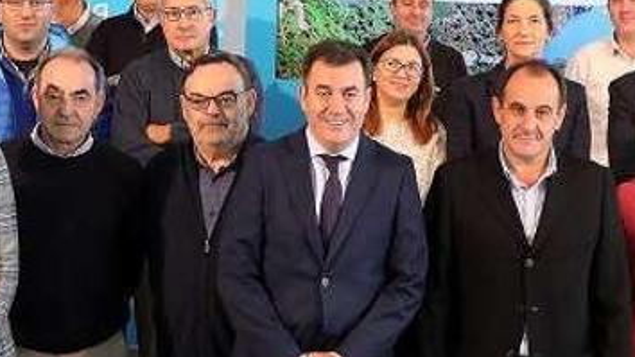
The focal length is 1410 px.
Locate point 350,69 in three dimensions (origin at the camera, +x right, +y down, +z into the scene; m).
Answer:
(0.08, -0.25, 3.31)

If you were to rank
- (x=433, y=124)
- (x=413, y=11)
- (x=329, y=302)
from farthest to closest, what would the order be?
(x=413, y=11), (x=433, y=124), (x=329, y=302)

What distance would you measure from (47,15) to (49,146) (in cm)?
96

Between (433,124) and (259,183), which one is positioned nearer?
(259,183)

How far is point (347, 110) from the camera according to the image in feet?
10.8

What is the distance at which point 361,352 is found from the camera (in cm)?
323

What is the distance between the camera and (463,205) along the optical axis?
341cm

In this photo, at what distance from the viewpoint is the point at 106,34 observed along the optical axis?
195 inches

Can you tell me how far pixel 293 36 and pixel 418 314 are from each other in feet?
9.17

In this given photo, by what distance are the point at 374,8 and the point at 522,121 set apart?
2895 mm

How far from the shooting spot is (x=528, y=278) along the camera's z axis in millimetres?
3325

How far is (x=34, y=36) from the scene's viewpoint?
14.1 feet

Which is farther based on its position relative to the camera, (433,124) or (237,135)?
(433,124)

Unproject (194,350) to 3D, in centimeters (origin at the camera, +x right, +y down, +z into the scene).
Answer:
(-30, 42, 342)

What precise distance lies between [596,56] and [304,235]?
1803mm

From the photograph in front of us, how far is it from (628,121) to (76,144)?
1.76 meters

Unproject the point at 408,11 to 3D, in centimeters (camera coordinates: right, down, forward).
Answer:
(30, -56, 480)

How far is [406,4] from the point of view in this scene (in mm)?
4798

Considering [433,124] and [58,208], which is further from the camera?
[433,124]

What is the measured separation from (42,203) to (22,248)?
0.41 feet

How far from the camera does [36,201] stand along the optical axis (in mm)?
3447

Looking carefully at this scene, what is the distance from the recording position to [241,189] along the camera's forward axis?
11.0 feet

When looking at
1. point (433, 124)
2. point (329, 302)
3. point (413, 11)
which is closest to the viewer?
point (329, 302)
